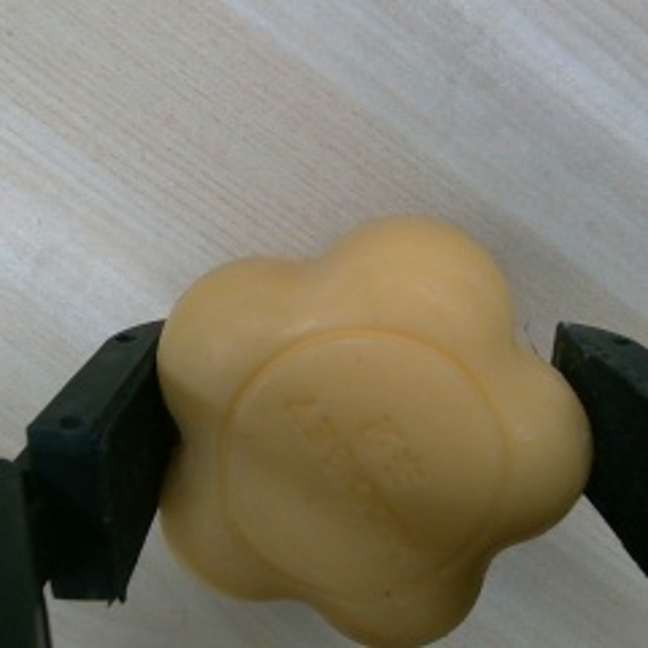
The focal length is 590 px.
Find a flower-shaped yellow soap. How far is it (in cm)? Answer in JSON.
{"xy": [382, 454], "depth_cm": 7.2}
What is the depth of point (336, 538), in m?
0.075
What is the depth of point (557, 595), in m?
0.145
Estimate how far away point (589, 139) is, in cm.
12.9
